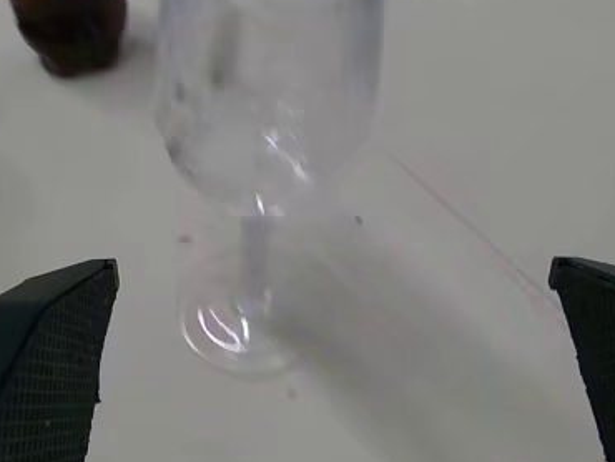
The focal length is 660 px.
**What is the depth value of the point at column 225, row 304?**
About 305 millimetres from the camera.

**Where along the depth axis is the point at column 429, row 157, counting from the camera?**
Close to 388 millimetres.

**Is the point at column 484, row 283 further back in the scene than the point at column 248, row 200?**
Yes.

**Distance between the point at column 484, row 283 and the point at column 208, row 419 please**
About 152 millimetres apart.

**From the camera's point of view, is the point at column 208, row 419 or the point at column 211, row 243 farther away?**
I think the point at column 211, row 243.

